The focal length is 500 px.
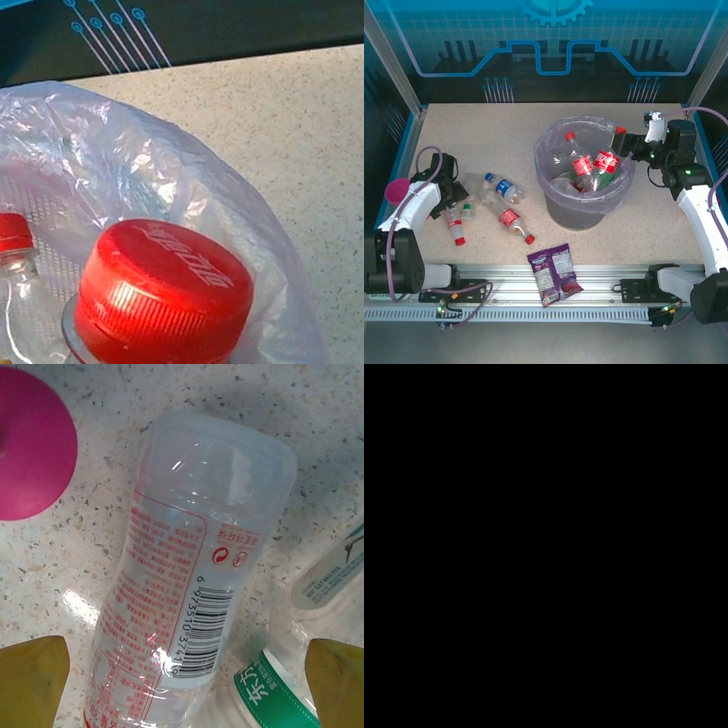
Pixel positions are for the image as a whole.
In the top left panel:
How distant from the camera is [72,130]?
0.154m

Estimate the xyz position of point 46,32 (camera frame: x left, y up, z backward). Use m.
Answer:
(0.194, 0.214, -0.730)

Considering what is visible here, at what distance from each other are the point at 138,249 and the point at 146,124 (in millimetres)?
51

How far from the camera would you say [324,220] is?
1.416ft

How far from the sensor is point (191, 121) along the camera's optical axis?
59.8cm

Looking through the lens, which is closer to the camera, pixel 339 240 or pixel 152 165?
pixel 152 165

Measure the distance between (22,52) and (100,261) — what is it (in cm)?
77.5

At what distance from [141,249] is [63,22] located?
0.670 m

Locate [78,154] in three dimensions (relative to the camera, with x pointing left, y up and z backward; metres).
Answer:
(0.031, 0.008, -0.152)

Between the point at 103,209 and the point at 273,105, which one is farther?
the point at 273,105

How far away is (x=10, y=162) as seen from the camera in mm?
188

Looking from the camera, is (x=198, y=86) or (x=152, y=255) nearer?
(x=152, y=255)

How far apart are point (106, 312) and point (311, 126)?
17.68 inches

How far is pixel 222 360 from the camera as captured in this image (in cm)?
8.8

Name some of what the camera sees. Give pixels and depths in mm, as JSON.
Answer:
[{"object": "red-capped bottle", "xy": [162, 298], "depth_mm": 81}]

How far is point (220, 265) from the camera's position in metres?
0.093

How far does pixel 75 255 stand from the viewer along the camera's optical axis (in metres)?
0.220

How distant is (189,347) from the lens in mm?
82
